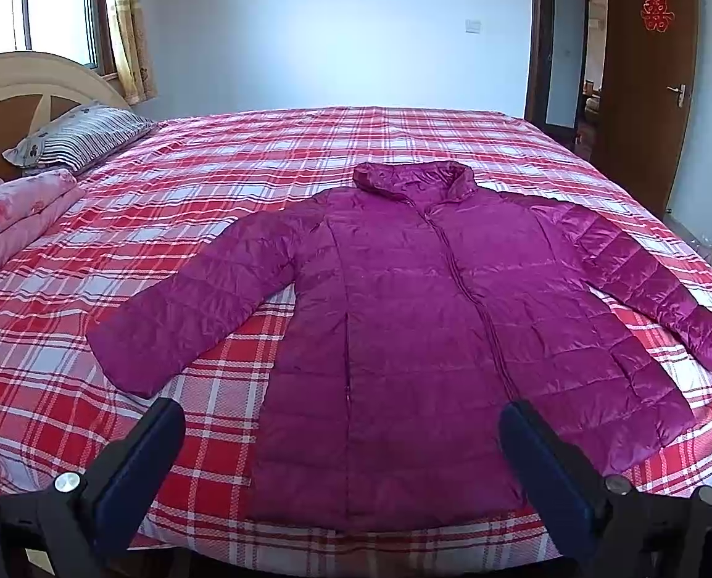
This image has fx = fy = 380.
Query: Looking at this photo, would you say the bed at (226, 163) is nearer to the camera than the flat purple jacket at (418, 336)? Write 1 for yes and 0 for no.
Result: 0
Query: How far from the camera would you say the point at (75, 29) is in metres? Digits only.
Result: 1.183
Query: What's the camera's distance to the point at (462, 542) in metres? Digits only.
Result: 0.257
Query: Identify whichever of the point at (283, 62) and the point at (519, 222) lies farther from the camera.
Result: point at (283, 62)
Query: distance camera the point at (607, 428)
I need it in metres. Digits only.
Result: 0.289
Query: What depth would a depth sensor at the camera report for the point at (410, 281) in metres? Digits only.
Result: 0.447
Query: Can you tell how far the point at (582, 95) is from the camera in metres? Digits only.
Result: 3.474
